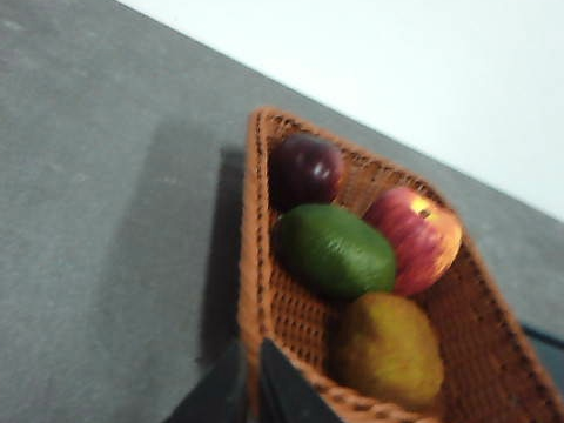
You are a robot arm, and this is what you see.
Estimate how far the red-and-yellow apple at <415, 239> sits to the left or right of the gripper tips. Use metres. 0.108 to the right
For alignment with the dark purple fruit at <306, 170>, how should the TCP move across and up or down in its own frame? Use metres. 0.037 to the right / 0.025 down
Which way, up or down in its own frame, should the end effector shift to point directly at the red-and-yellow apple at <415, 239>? down
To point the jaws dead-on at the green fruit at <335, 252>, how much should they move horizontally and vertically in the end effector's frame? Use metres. 0.049 to the right / 0.057 down
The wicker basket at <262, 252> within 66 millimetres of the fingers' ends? No
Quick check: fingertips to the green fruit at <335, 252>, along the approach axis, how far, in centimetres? 19.6
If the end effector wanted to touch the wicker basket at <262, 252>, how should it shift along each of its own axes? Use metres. 0.004 to the right / 0.035 down / 0.145 forward
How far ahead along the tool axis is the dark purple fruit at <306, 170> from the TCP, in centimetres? 27.3
